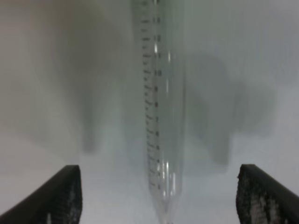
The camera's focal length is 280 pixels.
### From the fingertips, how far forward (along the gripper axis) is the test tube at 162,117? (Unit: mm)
roughly 26 mm

